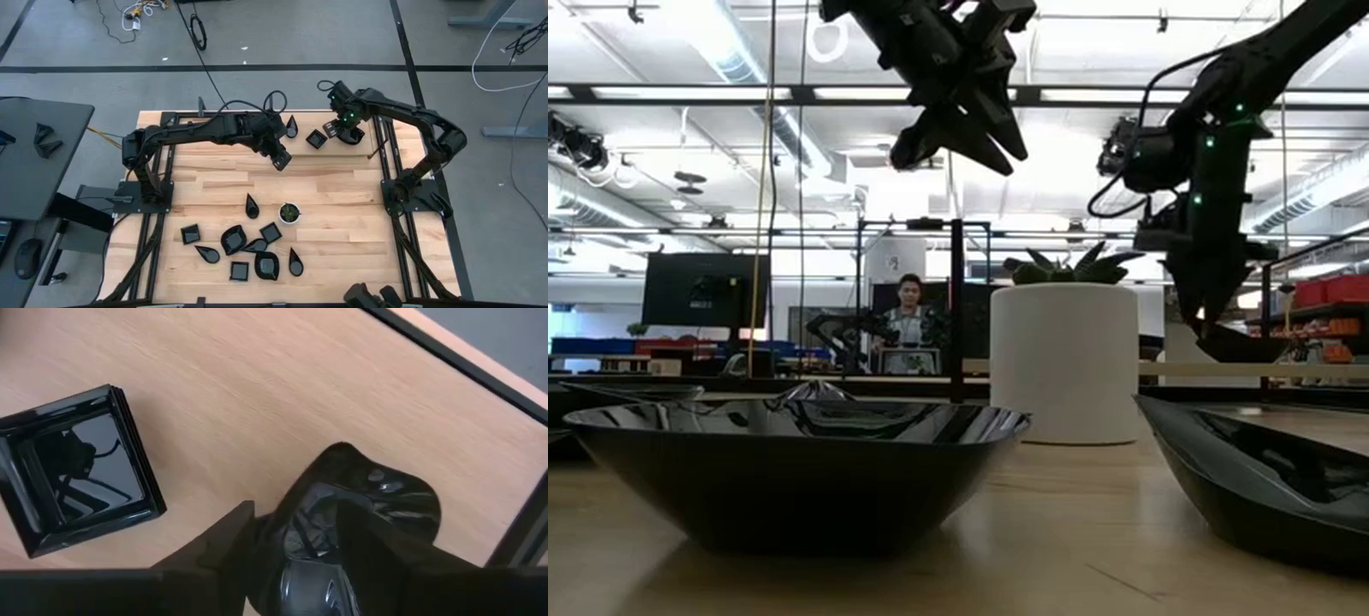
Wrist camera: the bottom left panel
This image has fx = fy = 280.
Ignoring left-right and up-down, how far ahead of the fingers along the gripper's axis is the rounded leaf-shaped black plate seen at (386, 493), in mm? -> Roughly 16 millimetres.
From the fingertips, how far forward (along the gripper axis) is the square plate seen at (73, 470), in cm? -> Roughly 2.5 centimetres.
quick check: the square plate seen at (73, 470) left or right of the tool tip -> Left.
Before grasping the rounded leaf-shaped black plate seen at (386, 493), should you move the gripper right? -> Yes.
